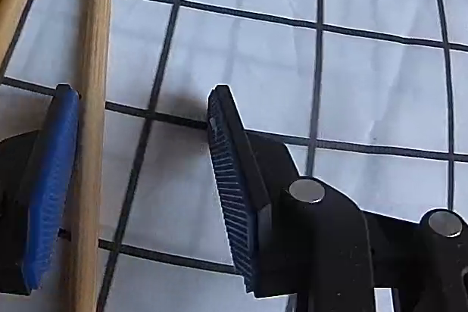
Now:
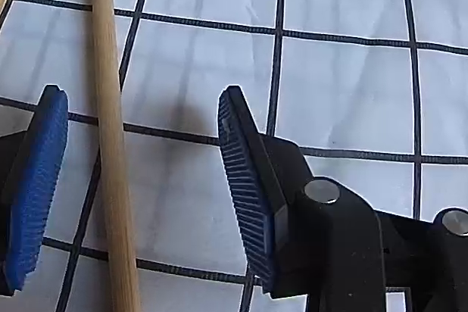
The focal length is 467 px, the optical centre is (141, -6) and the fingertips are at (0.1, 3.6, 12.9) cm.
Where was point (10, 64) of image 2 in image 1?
[40, 47]
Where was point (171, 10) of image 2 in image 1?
out of view
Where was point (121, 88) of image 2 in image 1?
[161, 76]
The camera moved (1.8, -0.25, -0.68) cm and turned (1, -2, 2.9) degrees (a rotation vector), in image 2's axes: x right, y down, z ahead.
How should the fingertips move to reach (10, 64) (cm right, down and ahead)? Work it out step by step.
In image 1: (40, 47)
Lens distortion: small
Corrected for the turn = (40, 47) rotated by (-1, 2, -2.9) degrees = (60, 59)
Parallax in x = 60 - 10 = 50 px
Pixels from centre = 60 - 141 = -81 px
Depth = (focal length * move right - pixels from centre * move ahead) / parallax = (467 * 1.8 - (-81) * (-0.68)) / 50 = (840.6 - 55.08) / 50 = 785.52 / 50 = 15.7 cm
Right of the camera ≈ -4.6 cm
Down from the camera ≈ 2.4 cm
From the fingertips = (right, down, depth) - fingertips = (-4.6, 2.4, 15.7) - (0.1, 3.6, 12.9) = (-4.7, -1.2, 2.8) cm
Between the fingers? no
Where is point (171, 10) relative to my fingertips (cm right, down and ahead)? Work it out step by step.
In image 1: out of view, so can't triangulate
Depth by eye ≈ 15.6 cm
Right of the camera = (x - centre x) * depth / focal length = (171 - 141) * 15.6 / 467 = 1.0 cm
Down from the camera = (y - centre y) * depth / focal length = (10 - (-6)) * 15.6 / 467 = 0.5 cm
From the fingertips = (right, down, depth) - fingertips = (1.0, 0.5, 15.6) - (0.1, 3.6, 12.9) = (0.9, -3.1, 2.7) cm
Between the fingers? no
